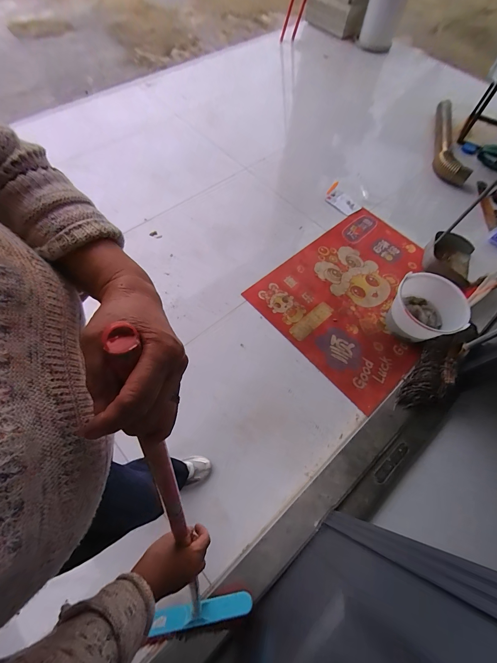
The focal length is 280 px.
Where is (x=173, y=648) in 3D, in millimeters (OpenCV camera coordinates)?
(-279, 1182, 984)

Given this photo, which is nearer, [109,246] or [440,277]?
[109,246]

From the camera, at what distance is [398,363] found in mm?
1277

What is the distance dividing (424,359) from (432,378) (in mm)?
95

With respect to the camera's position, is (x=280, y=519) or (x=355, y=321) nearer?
(x=280, y=519)

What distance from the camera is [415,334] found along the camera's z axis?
50.29 inches

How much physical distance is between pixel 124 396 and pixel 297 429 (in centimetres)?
107.8

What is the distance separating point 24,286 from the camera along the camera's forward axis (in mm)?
189

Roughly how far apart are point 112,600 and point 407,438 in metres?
1.157

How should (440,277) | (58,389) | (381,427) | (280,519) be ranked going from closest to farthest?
(58,389) → (280,519) → (381,427) → (440,277)

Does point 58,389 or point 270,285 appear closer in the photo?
point 58,389

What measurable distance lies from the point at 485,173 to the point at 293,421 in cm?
206.0

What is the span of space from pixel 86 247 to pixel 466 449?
4.930 feet

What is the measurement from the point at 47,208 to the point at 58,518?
0.791 feet

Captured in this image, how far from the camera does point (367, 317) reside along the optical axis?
1.400 m

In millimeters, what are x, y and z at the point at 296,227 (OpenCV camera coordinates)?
(279, -598, 1667)

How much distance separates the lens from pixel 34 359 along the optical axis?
0.606 ft

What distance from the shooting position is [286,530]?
0.928 m

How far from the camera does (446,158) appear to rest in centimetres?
186.0

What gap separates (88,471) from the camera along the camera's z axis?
19.6cm

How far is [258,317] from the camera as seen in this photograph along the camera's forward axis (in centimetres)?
137.1

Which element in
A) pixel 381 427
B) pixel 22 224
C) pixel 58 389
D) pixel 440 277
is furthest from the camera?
pixel 440 277

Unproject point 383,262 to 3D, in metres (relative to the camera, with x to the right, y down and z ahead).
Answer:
(0.735, -0.373, 1.568)
